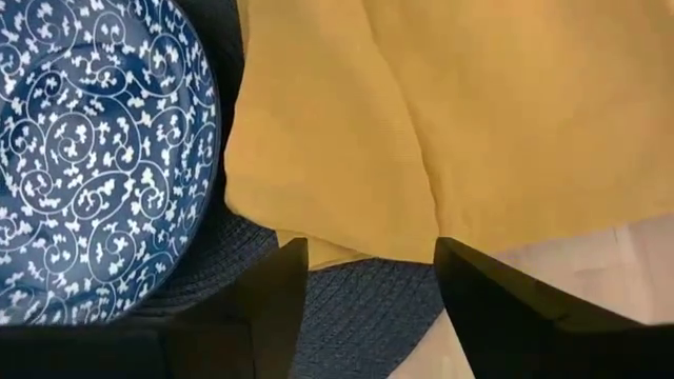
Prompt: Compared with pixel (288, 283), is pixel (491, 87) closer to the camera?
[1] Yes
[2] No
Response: 2

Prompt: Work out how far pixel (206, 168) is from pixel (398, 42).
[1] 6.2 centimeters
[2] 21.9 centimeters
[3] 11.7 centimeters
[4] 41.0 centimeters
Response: 3

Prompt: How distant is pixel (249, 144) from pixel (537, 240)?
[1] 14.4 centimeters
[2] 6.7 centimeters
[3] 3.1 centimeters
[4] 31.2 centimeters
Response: 1

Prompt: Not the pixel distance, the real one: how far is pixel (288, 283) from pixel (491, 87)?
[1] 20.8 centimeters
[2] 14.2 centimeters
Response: 2

